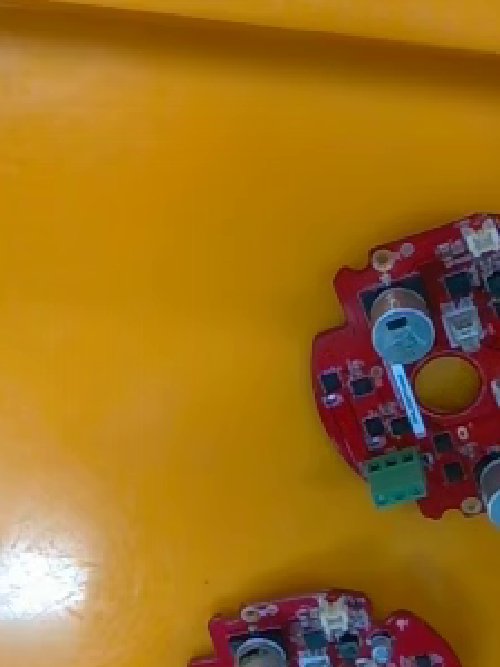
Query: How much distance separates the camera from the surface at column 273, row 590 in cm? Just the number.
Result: 28.1
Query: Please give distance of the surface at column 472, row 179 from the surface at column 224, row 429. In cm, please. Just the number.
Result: 9.9
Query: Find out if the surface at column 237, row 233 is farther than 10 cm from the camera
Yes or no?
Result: yes
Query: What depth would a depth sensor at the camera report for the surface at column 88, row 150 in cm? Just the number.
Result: 22.4
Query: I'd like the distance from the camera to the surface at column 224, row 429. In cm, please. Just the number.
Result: 25.8
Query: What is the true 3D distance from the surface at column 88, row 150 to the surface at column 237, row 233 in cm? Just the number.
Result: 4.5
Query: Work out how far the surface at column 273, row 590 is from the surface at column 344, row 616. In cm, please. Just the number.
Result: 2.5
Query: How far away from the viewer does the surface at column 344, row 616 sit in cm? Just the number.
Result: 26.9
